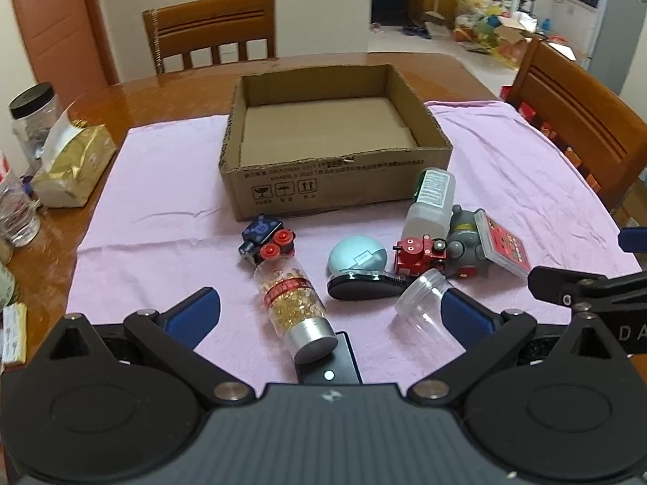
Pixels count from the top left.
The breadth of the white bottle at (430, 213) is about four centimetres.
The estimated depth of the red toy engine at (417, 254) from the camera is thirty centimetres.
